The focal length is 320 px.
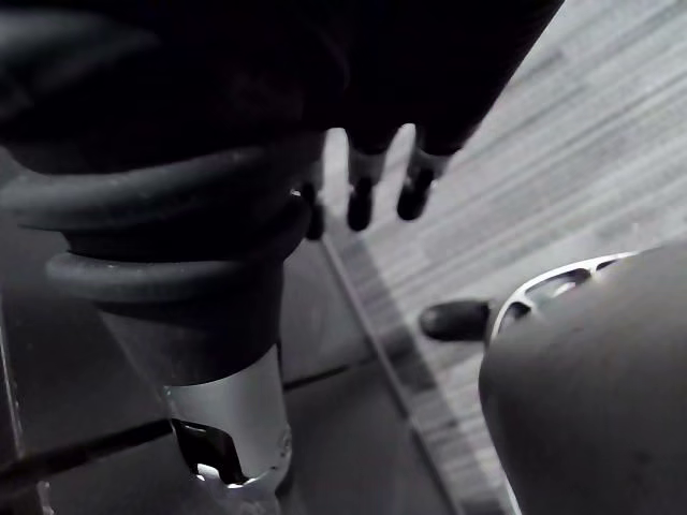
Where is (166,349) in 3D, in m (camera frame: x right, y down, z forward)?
(-0.034, 0.016, 0.066)

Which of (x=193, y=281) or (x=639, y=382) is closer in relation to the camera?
(x=193, y=281)

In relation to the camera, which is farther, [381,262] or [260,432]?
[381,262]

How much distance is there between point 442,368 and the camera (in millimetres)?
585

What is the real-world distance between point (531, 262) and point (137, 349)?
606mm

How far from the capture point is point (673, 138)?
18.79 inches

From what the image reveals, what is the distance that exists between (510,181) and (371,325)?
0.362 metres

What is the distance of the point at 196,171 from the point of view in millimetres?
49

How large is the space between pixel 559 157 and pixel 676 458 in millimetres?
582

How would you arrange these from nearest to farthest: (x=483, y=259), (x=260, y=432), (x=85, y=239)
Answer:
(x=85, y=239), (x=260, y=432), (x=483, y=259)

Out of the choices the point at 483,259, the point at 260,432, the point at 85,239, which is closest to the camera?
the point at 85,239

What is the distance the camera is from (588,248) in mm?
517

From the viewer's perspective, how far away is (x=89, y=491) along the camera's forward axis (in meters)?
0.105

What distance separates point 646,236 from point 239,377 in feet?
2.140

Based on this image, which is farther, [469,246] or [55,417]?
[469,246]

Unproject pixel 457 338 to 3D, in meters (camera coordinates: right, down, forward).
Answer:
(0.218, 0.122, 0.574)

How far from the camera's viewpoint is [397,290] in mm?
631

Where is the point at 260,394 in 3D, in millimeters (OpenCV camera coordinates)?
(-19, 32, 82)

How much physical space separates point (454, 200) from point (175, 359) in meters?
0.612

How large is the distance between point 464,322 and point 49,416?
555 mm

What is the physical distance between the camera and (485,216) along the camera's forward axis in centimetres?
57.9

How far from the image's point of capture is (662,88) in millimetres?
485

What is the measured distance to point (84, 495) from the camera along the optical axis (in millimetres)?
104
